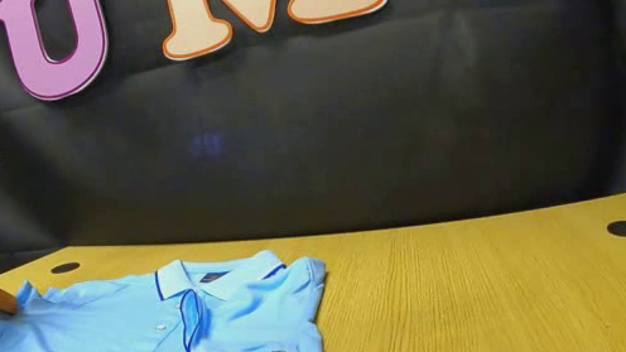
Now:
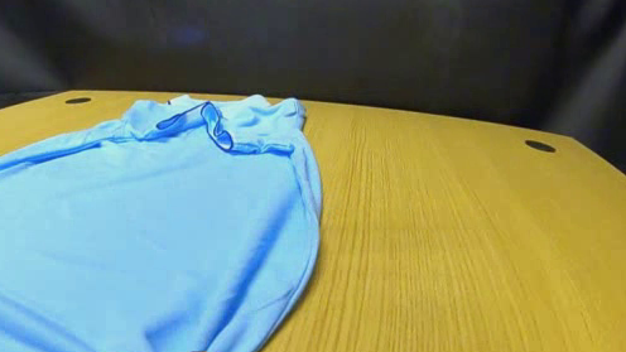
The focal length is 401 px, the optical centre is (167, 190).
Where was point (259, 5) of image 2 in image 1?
[252, 122]
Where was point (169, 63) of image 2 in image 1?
[167, 212]
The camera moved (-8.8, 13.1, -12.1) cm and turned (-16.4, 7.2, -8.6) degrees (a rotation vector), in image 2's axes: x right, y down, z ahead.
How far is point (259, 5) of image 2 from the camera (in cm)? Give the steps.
In image 1: (252, 122)
Lens distortion: too large to triangulate
Depth by eye ≈ 67.5 cm
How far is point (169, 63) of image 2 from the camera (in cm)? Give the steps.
In image 1: (167, 212)
Lens distortion: too large to triangulate
Depth by eye ≈ 80.6 cm
